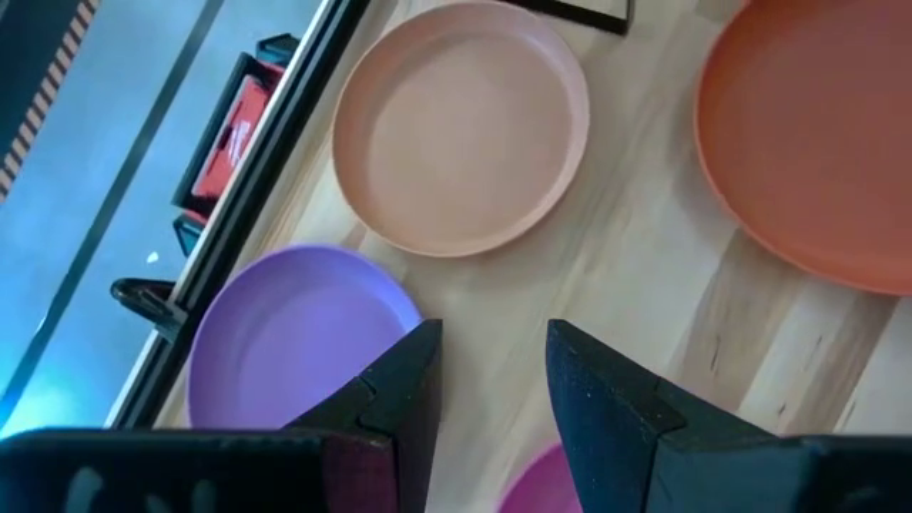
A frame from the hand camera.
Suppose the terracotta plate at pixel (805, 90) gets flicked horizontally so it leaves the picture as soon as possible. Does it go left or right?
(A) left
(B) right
(B) right
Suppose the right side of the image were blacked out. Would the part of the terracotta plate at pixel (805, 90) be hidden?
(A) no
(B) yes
(B) yes
